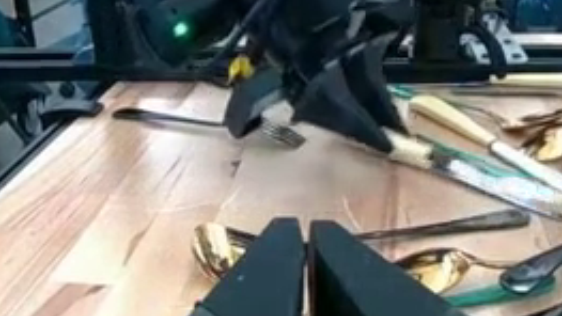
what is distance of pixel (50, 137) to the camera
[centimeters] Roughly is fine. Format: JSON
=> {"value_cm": 64}
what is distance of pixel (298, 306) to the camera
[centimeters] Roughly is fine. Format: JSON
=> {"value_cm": 8}
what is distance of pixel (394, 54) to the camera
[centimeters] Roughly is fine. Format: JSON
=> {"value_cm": 76}
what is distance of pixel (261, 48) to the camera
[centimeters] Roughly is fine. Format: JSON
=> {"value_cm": 53}
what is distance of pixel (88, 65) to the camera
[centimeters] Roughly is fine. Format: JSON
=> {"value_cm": 80}
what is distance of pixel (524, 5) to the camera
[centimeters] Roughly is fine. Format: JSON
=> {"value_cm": 264}
